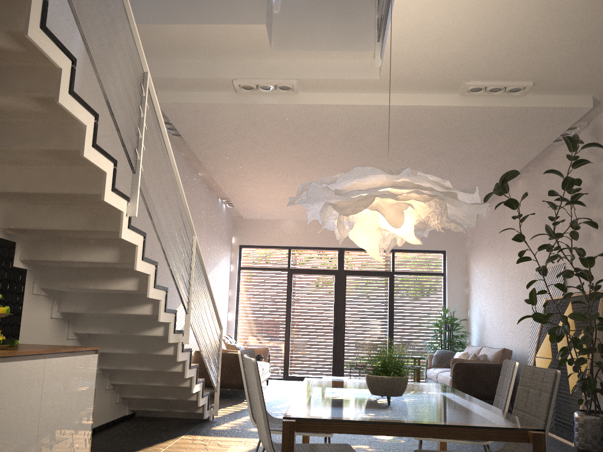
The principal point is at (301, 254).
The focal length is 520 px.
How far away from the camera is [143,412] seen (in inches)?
240

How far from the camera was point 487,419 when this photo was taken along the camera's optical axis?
2163 mm

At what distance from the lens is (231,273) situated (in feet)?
37.7

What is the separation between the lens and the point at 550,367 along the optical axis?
6.55 metres

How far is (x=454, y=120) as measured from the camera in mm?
5784

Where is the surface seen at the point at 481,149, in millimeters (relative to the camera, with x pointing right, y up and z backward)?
(2290, 1336, -6638)

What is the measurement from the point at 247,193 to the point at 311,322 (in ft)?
11.7

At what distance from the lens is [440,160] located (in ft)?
23.4

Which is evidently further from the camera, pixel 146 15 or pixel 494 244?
pixel 494 244

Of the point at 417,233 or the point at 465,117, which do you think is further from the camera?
the point at 465,117

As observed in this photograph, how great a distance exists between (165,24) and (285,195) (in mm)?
4756

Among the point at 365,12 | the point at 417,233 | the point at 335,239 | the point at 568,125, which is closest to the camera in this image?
the point at 417,233

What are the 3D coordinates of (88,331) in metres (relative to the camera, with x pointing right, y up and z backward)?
(-1.83, -0.66, -4.48)

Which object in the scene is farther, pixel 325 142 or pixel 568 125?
pixel 325 142

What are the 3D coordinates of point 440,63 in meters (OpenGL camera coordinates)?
(1.28, 1.77, -4.83)

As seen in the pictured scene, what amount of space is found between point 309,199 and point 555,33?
2.92 m

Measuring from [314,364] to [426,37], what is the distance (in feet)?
26.5

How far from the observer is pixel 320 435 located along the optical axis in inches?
120

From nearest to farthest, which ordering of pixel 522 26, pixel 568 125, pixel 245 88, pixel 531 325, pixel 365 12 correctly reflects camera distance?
pixel 522 26 → pixel 365 12 → pixel 245 88 → pixel 568 125 → pixel 531 325

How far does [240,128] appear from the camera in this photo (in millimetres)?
6216

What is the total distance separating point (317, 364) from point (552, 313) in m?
6.48

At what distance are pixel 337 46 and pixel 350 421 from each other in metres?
4.03

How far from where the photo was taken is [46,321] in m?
4.11
